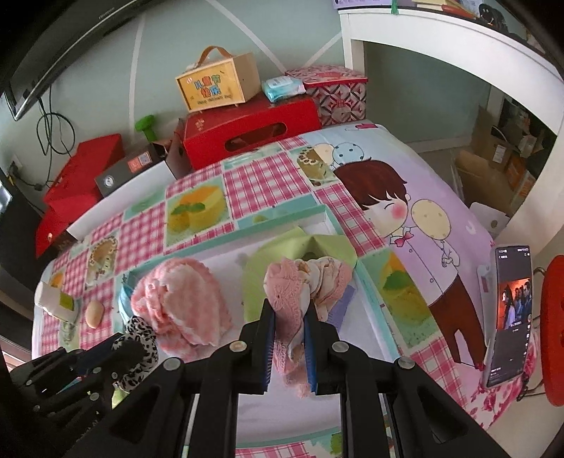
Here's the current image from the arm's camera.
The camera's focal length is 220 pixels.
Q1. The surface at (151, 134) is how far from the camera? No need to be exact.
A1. 0.54 metres

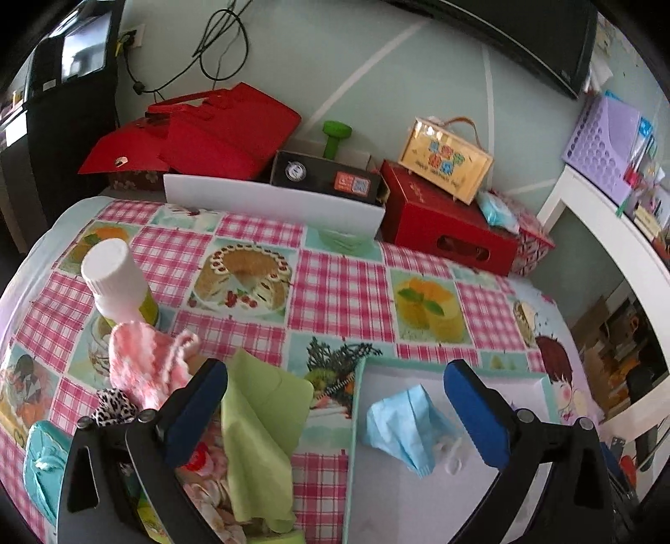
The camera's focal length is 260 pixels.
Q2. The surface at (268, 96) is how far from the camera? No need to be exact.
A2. 0.48 metres

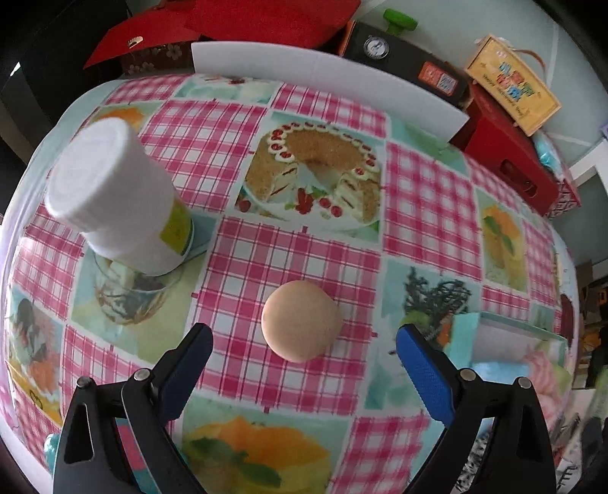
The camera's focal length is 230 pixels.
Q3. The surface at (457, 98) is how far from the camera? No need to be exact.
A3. 0.21 metres

